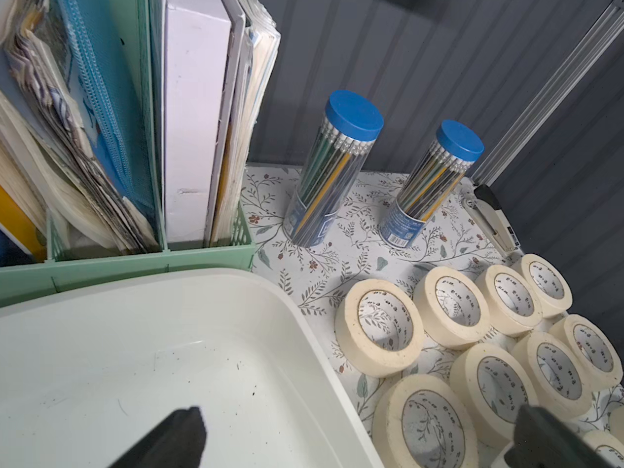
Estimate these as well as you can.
The in-plane displacement between the gripper axis and the roll at (x=422, y=428) amounts to 7.7 centimetres right and 26.6 centimetres down.
Moving straight along its axis, the tool tip reaches the level of the roll at (x=422, y=428) after 18.3 centimetres.
